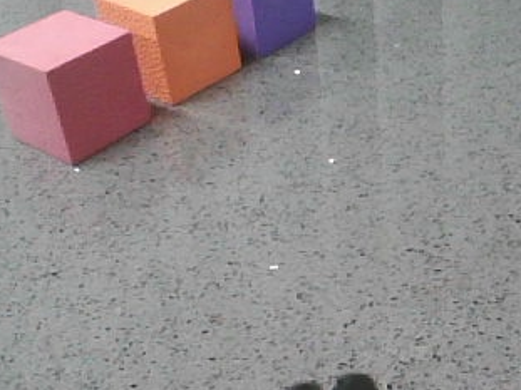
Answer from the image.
[request] Please work out how wide the square located at (62, 69) is.
[reply] approximately 8.3 cm
